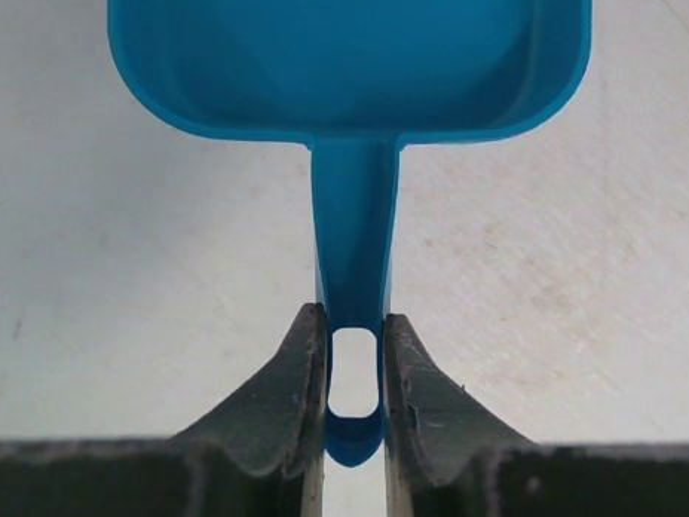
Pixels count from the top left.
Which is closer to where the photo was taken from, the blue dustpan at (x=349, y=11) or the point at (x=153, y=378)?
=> the blue dustpan at (x=349, y=11)
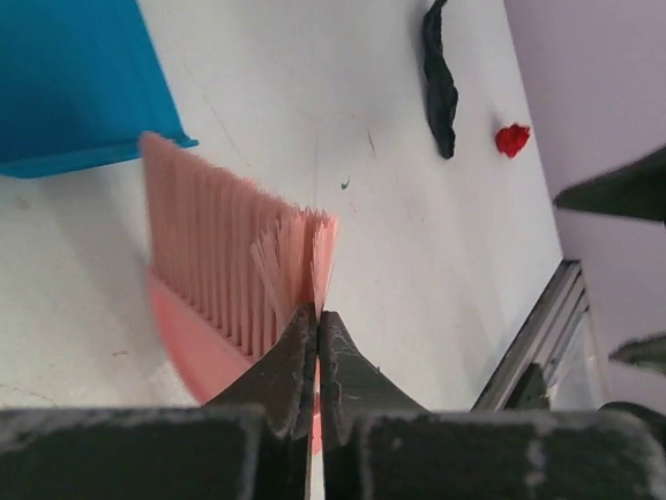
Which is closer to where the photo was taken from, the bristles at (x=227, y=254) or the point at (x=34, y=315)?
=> the bristles at (x=227, y=254)
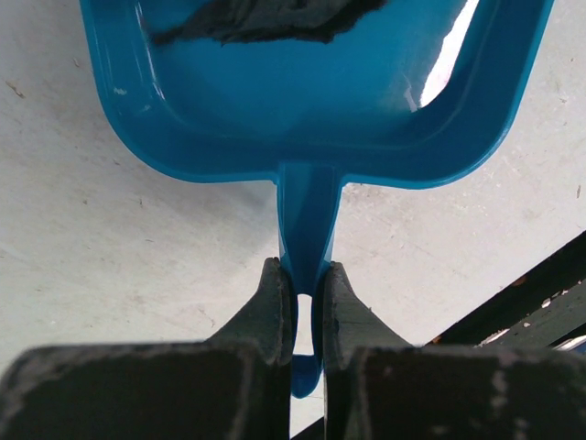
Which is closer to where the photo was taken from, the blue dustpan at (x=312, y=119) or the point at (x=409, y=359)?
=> the point at (x=409, y=359)
